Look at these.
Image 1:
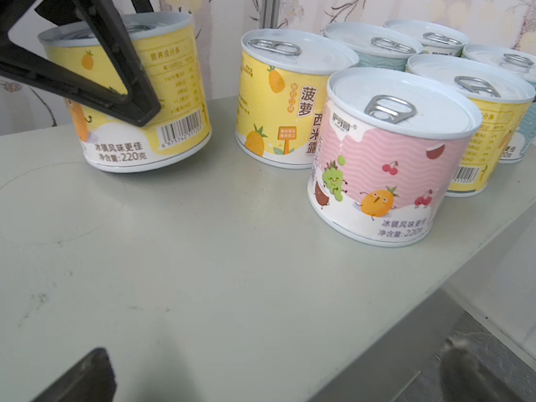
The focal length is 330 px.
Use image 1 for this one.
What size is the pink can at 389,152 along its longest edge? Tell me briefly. 9.7 centimeters.
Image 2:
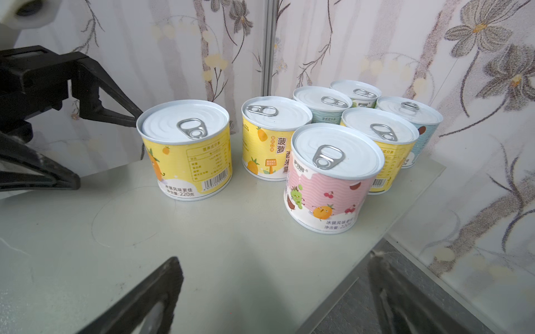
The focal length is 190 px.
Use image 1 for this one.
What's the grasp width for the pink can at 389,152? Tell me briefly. 6.3 centimeters, roughly.
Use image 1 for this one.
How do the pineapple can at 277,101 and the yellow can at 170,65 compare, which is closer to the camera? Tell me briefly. It's the yellow can.
